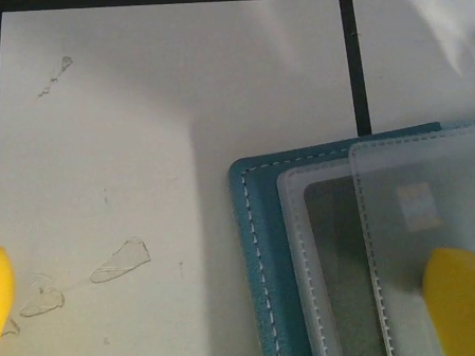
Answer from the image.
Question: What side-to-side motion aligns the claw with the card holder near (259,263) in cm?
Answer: 1.0 cm to the right

